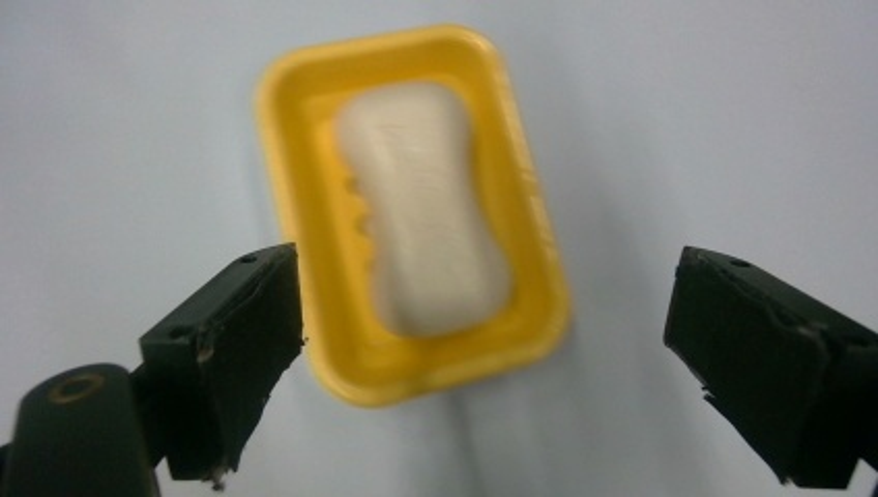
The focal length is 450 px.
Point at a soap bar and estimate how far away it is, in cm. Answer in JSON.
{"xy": [404, 129], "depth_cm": 15.5}
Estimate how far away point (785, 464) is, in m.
0.068
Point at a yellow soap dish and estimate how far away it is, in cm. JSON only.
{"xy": [379, 367], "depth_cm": 15.8}
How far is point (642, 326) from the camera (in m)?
0.201
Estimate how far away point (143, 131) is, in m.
0.186
